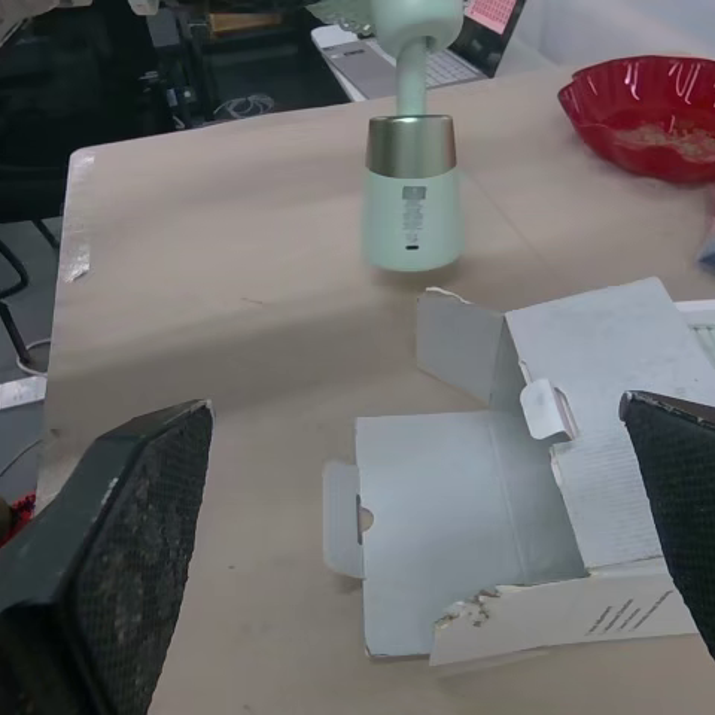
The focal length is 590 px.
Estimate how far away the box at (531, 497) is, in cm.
28.5
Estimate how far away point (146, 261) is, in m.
0.492
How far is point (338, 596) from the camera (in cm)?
29.3
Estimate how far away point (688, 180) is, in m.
0.526
